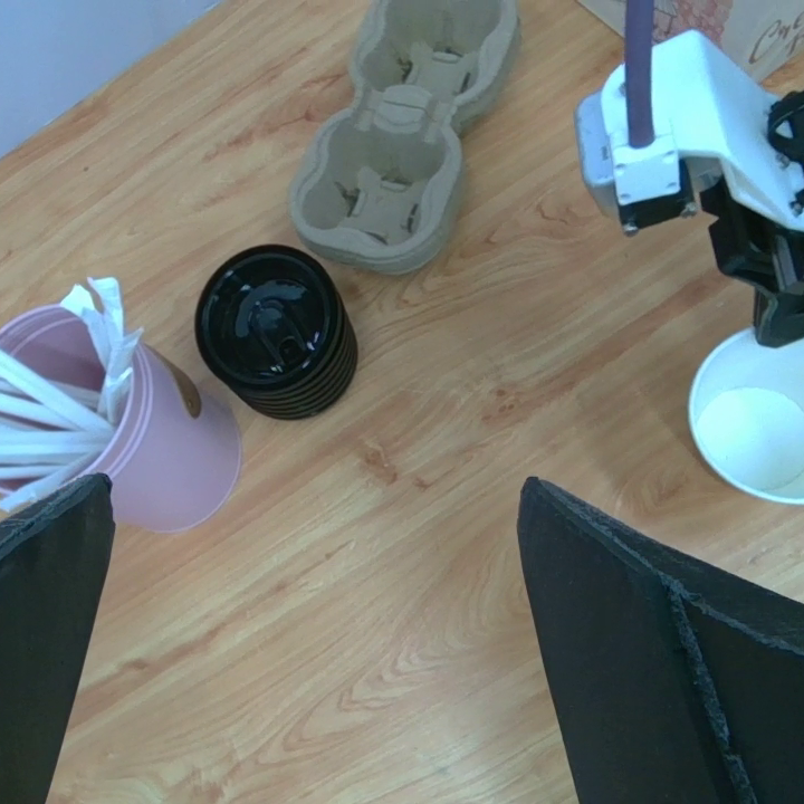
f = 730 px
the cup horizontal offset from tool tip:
Right 27.2 cm
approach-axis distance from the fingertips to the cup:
17.9 cm
